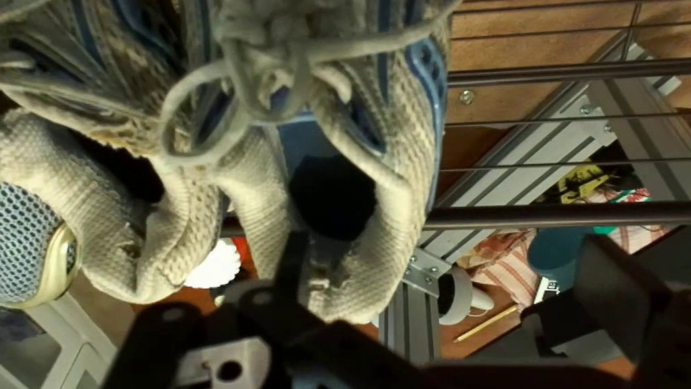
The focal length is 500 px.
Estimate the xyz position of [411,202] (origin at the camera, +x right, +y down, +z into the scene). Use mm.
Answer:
(25, 3, 185)

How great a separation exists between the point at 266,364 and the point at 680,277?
1.312ft

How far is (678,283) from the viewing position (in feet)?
1.308

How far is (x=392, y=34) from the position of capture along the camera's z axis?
148mm

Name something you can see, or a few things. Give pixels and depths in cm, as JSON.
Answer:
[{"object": "heel collar", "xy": [399, 222], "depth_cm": 19.4}]

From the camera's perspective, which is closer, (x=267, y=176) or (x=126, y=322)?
(x=267, y=176)

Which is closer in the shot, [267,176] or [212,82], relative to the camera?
[212,82]

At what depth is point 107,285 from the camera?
20.4cm

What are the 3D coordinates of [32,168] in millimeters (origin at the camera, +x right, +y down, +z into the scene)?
(-119, -10, 190)

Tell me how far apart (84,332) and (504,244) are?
2185 mm

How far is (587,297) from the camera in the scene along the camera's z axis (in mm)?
152

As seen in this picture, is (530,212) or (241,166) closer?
(241,166)

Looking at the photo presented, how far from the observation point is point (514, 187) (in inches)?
25.56

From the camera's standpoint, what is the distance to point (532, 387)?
0.292 feet

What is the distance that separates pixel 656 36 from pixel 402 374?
588 mm

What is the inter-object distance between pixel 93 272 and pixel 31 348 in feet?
7.602

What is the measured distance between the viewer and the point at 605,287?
0.463 feet

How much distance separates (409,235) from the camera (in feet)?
0.655
